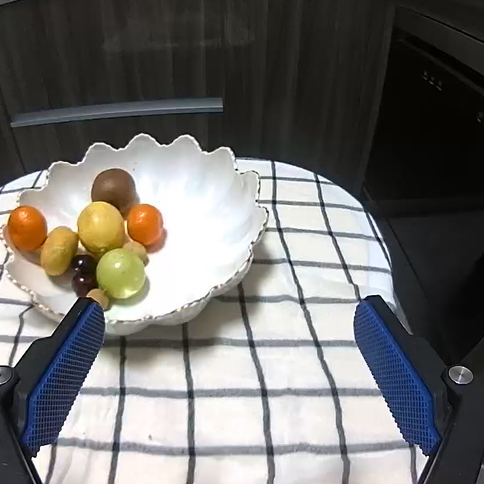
Input: Which way should the yellow fruit at pixel <58, 250> be pushed to move it toward the middle of the photo, right or left?
Output: right
Input: Say the yellow fruit at pixel <58, 250> is blown leftward. Does it drift toward the edge or the middle of the image?
Output: the edge
